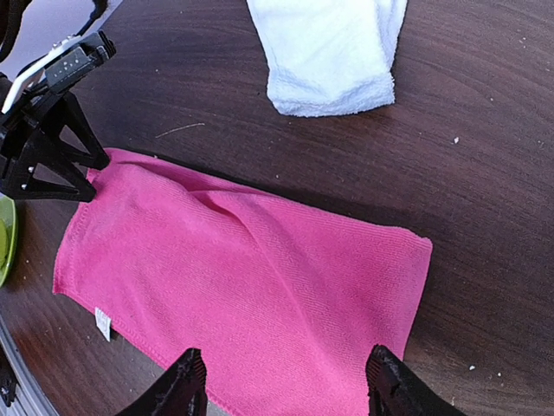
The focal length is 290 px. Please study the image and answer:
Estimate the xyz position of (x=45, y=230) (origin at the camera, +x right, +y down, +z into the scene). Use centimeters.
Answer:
(-29.1, 3.1, 28.0)

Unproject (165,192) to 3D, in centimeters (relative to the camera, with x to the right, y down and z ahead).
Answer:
(-8.3, -1.0, 20.1)

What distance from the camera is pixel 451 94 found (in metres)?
0.188

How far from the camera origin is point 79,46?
14.1 centimetres

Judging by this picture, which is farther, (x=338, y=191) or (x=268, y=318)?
(x=338, y=191)

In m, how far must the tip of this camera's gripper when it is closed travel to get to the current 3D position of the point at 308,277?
0.071

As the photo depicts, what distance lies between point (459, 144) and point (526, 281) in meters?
0.104

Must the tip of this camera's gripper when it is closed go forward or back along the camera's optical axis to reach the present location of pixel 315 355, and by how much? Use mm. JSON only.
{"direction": "forward", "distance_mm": 57}

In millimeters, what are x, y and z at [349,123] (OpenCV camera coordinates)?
(49, -60, 204)

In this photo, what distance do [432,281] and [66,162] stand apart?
27.3 centimetres

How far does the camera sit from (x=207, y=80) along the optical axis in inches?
10.23

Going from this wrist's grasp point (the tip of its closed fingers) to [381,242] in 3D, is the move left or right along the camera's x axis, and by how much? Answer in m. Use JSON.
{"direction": "right", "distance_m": 0.055}

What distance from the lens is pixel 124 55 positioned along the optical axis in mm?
331

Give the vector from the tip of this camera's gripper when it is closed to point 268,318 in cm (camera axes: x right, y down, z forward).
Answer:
(-0.9, 1.2, 7.5)

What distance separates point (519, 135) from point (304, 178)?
16.9cm

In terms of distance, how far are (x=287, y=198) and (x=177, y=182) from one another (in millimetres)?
82

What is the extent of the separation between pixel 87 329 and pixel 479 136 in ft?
1.213

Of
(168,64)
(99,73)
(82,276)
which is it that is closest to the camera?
(82,276)

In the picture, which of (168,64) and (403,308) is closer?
(403,308)

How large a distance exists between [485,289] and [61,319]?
37.8cm

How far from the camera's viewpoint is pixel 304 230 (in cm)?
17.1

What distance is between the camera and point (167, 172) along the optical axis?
227 millimetres

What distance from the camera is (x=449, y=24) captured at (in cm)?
20.5

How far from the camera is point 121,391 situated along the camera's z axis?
194 millimetres

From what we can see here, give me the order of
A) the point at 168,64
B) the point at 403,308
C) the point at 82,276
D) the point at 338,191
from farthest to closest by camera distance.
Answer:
the point at 168,64 > the point at 82,276 > the point at 338,191 > the point at 403,308

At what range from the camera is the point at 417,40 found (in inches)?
8.23

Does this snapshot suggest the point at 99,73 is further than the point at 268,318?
Yes
